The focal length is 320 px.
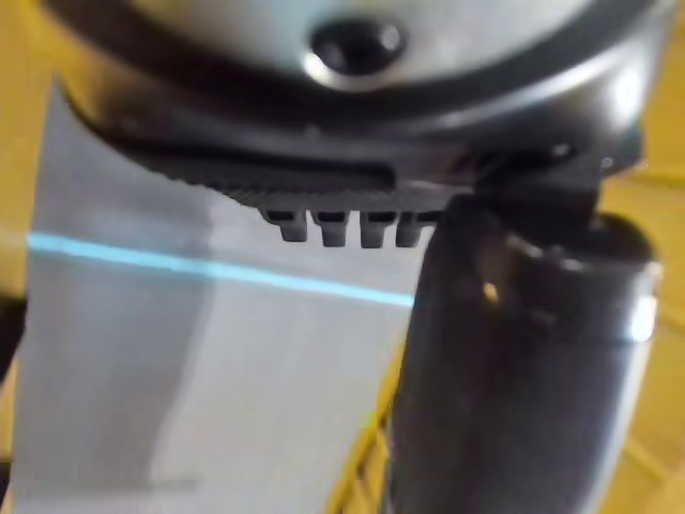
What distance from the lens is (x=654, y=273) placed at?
0.140 ft

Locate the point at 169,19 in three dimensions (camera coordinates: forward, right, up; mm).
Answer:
(40, -24, 32)

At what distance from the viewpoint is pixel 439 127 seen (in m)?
0.045

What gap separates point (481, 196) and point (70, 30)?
0.203 feet

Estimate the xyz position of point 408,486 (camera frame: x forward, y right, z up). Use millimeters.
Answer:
(70, 11, -46)

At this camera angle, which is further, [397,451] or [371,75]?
[397,451]

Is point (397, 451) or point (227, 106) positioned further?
point (397, 451)

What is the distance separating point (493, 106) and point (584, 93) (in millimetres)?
12

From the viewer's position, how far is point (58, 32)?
39 millimetres

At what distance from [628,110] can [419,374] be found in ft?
0.176

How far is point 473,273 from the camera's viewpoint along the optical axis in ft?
0.167

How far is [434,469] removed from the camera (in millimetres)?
63

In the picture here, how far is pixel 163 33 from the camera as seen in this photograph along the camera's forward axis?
4.1 cm

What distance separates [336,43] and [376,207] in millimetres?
36

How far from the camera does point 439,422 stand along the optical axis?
0.060 m

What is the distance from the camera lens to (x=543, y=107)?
0.044 meters

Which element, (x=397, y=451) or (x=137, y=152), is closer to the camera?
(x=137, y=152)

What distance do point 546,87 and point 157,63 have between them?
52mm

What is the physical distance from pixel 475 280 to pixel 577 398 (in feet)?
0.076

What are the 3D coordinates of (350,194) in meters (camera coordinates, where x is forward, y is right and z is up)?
(0.063, -0.001, 0.016)

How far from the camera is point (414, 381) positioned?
0.213 ft
